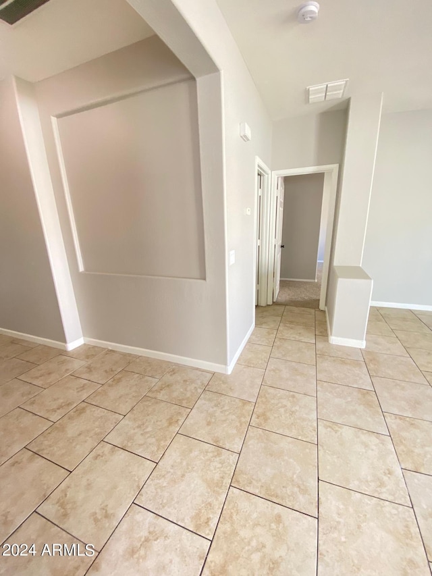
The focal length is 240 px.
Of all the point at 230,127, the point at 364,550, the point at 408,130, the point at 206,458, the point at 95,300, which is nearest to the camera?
the point at 364,550

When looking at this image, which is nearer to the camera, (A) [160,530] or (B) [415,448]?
(A) [160,530]

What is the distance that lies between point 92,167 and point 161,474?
2.58 metres

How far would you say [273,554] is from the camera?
104 centimetres

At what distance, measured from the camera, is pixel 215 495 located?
128 cm

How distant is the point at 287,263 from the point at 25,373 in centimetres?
516

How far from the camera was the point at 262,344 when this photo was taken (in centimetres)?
280

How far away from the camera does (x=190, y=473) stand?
139 centimetres

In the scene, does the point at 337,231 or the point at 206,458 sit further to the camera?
the point at 337,231

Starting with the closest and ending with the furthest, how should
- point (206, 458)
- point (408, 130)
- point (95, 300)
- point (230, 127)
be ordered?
point (206, 458) < point (230, 127) < point (95, 300) < point (408, 130)

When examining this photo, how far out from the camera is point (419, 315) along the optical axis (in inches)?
137

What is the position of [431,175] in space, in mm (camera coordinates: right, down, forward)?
(2987, -1552, 3275)

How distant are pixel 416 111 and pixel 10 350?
600 centimetres

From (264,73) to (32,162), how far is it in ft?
8.01

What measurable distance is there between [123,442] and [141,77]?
2.73m

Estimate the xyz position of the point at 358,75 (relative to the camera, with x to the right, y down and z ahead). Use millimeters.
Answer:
(1397, -2081, 2314)

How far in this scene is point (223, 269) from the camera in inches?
78.8

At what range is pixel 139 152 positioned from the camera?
2.05 meters

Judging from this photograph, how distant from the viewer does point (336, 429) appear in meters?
1.66

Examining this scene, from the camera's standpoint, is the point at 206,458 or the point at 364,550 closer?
the point at 364,550

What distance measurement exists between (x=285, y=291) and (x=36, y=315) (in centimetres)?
416

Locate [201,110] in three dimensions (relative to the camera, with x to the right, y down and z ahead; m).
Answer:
(-0.11, -1.32, 1.75)

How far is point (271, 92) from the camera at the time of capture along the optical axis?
2.63m
